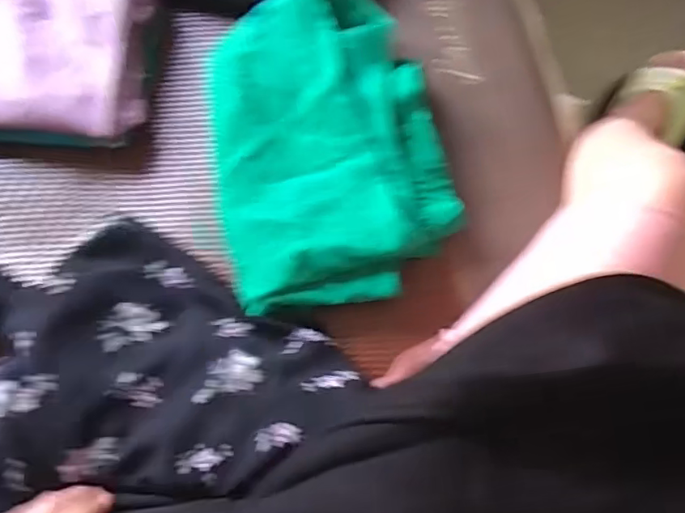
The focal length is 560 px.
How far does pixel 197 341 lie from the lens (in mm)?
410

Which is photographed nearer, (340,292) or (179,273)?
(340,292)

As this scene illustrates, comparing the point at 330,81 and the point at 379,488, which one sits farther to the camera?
the point at 330,81

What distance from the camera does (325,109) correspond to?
1.519 feet

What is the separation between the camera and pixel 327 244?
424 mm

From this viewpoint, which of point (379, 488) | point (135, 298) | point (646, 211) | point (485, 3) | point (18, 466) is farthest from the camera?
point (485, 3)

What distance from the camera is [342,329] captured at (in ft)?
1.43

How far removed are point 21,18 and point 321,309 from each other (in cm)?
35.4

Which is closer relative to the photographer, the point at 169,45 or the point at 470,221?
the point at 470,221

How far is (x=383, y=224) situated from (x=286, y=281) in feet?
0.27

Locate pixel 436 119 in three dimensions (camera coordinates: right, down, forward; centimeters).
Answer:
(8.2, -11.7, 49.3)

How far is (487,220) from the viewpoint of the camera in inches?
18.49

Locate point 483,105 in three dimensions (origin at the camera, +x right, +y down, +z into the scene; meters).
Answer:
(0.124, -0.130, 0.493)

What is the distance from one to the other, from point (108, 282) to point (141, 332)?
51mm

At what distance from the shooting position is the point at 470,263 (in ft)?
1.49

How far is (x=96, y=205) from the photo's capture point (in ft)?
1.66

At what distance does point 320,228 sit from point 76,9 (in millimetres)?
291

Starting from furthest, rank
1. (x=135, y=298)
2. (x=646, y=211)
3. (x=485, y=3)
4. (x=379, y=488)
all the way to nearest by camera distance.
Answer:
1. (x=485, y=3)
2. (x=135, y=298)
3. (x=646, y=211)
4. (x=379, y=488)

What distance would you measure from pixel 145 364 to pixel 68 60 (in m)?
0.28

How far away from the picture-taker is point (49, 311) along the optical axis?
1.406ft

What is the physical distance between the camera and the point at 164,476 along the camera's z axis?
14.94 inches

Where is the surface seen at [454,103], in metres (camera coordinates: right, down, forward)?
(0.098, -0.130, 0.493)

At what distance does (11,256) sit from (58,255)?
48 mm
